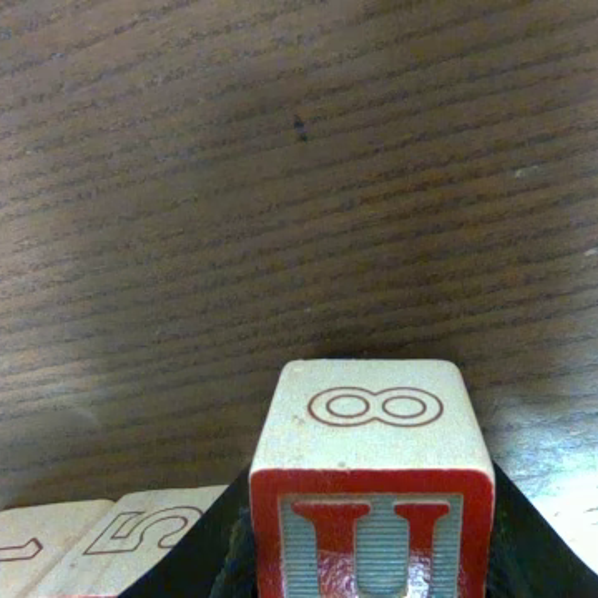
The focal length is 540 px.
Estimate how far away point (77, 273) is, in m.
0.103
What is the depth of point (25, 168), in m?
0.099
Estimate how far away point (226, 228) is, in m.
0.098
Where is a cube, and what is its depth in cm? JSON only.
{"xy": [374, 467], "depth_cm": 6.6}
